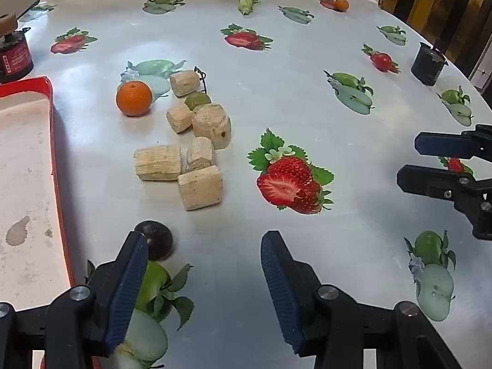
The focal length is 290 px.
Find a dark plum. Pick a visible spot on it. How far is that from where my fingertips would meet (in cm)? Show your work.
Where the fingertips would meet: pixel (203, 239), depth ≈ 13.1 cm
Dark plum: pixel (154, 240), depth ≈ 18.2 cm
Ahead = object depth - fingertip depth = 18.2 - 13.1 = 5.1 cm
Right of the fingertips ≈ -3.2 cm
Down from the fingertips ≈ 1.5 cm
Distance = √(ahead² + right² + down²) = √(5.1² + (-3.2)² + 1.5²) = 6.2 cm
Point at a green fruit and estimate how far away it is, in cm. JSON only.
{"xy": [197, 101], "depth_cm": 26.8}
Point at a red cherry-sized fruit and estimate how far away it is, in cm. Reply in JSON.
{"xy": [381, 61], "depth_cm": 38.9}
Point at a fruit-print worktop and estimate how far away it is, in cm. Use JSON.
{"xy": [310, 121], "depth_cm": 29.5}
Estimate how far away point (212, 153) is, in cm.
23.3
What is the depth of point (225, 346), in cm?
15.7
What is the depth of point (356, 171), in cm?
25.6
